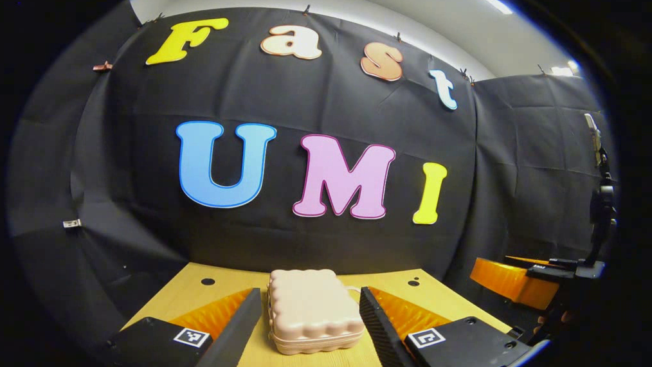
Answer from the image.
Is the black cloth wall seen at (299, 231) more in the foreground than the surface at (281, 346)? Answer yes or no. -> No
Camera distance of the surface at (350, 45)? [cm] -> 73.3 centimetres
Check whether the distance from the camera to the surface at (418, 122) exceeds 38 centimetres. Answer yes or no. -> Yes
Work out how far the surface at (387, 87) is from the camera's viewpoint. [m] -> 0.789 metres
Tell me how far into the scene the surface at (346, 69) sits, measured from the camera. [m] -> 0.728 metres
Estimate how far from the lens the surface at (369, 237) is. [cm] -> 80.3 centimetres
